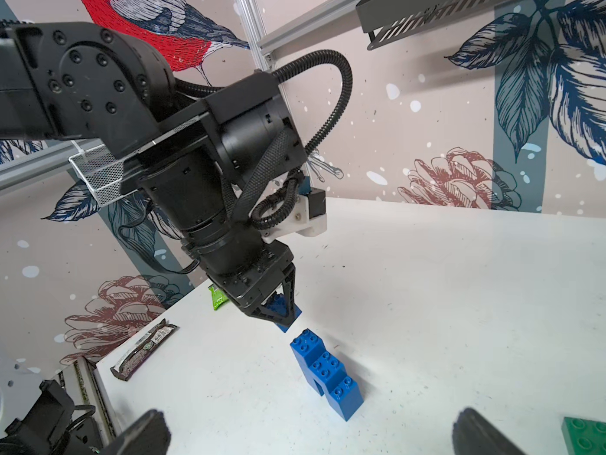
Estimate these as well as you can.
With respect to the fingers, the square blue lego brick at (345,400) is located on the right.
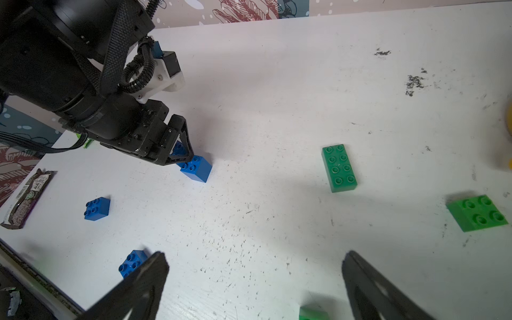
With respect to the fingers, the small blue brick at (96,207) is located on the left.
